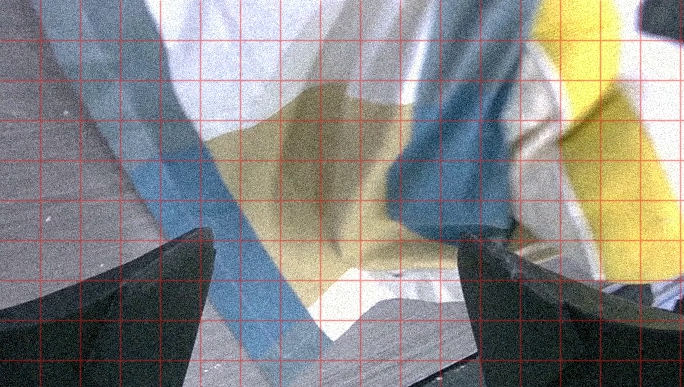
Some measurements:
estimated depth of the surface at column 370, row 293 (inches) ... 15
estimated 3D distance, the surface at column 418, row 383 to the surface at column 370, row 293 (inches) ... 4
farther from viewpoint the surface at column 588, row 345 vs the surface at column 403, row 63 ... surface at column 403, row 63
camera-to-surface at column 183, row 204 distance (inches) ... 12
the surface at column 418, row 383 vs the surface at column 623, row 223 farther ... surface at column 418, row 383
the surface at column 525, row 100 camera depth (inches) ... 8
